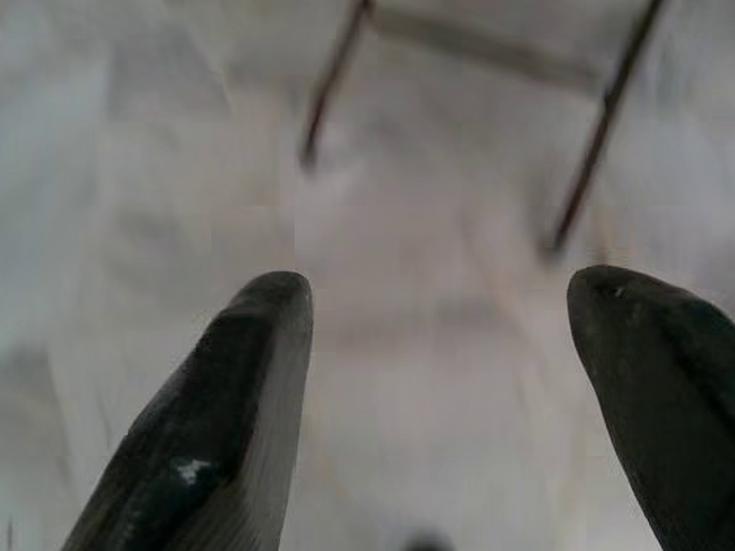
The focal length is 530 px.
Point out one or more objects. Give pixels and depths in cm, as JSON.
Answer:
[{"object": "table legs", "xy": [331, 68], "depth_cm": 87.2}]

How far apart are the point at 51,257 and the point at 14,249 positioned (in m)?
0.070

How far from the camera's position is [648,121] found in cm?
81.0

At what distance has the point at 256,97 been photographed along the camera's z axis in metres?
0.883

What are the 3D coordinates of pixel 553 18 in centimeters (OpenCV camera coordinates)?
(30.2, -41.8, 84.0)

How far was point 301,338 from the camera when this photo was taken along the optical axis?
89mm

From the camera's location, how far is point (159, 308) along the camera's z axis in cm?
80.9

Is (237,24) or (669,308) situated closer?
(669,308)

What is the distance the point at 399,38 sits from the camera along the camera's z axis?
88.1 cm

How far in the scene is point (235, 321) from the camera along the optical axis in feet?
0.237

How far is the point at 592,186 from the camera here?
0.791m

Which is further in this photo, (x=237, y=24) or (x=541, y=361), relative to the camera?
(x=237, y=24)

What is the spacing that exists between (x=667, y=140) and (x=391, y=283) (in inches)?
19.14

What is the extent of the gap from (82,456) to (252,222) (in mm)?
416

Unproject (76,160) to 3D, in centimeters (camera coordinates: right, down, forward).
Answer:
(-49.7, -19.6, 89.7)

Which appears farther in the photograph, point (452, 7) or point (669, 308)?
point (452, 7)

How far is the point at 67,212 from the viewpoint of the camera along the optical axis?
87.2 cm

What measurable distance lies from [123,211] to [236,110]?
249mm
